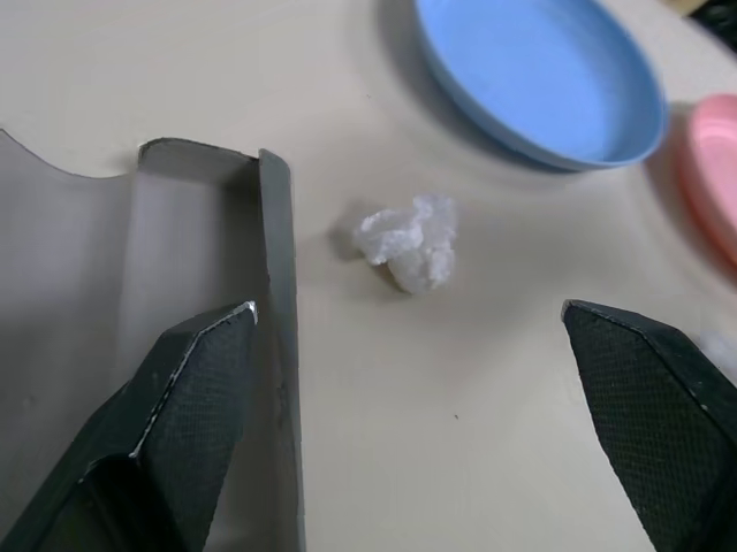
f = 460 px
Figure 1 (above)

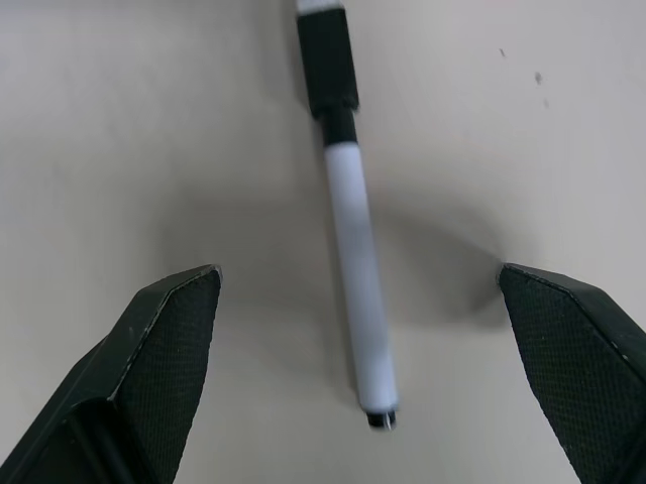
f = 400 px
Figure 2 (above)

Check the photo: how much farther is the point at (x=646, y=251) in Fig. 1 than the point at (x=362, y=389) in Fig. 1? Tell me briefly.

Close to 0.097 m.

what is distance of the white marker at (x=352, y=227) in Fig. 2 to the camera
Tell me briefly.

Roughly 0.104 m from the viewpoint.

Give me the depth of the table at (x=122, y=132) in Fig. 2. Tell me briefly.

Roughly 0.111 m.

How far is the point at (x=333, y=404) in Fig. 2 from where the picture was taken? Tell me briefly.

I'd estimate 0.106 m.

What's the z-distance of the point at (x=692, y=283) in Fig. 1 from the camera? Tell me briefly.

Estimated at 0.285 m.

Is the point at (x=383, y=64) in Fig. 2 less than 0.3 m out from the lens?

yes

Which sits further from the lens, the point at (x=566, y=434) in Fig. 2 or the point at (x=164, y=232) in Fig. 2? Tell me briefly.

Looks like the point at (x=164, y=232) in Fig. 2.

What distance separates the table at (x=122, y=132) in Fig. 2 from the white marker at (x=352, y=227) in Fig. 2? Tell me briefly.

That's roughly 0.070 m.

